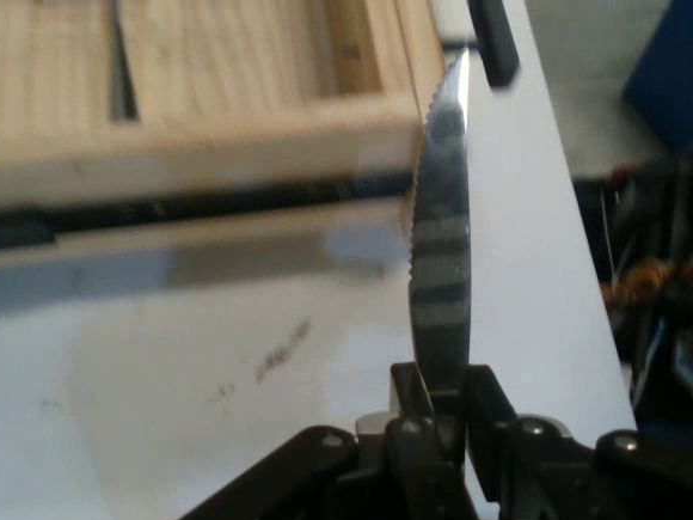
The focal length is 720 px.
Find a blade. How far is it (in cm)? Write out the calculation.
Position in the image: (439, 286)
Endpoints: (414, 227), (468, 227)
Size in pixels = 468 − 414 = 54 px
Actual size ≈ 1.3 cm
Depth = focal length × actual size ÷ size in pixels = 720 × 1.3 ÷ 54 = 17.3 cm
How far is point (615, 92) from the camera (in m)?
1.196
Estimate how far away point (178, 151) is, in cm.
32.1
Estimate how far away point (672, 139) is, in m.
1.091
